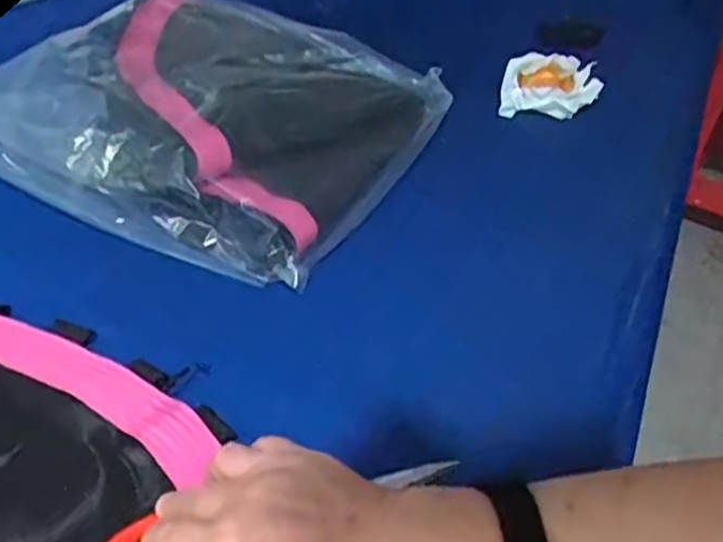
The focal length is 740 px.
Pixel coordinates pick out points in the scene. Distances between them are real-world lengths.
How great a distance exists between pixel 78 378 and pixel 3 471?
0.079 metres

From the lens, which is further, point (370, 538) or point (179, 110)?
point (179, 110)

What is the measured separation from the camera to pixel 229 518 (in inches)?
15.19

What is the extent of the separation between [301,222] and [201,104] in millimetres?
160

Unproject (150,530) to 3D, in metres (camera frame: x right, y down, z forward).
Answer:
(-0.119, 0.147, 0.433)

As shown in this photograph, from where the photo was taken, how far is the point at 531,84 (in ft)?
3.112

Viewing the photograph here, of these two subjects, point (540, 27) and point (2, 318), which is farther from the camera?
point (540, 27)

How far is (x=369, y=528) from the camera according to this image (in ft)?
1.155

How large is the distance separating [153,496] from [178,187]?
27.7cm

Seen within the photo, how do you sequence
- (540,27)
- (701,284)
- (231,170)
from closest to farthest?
(231,170)
(540,27)
(701,284)

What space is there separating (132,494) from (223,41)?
0.528m

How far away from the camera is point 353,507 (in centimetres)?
36.7

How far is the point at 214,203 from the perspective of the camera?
25.46 inches

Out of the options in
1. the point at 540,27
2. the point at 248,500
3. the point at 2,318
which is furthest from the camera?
the point at 540,27

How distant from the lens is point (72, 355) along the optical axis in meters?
0.563

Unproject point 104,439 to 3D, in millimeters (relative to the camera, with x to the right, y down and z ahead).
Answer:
(-173, 113, 513)

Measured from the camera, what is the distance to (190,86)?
28.44 inches

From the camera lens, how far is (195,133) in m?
0.675

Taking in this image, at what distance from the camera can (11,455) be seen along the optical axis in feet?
1.652

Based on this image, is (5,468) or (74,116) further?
(74,116)

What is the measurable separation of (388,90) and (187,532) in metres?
0.559

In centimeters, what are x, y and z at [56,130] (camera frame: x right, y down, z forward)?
(-27.7, -12.9, 68.1)

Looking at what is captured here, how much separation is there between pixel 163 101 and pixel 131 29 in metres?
0.192
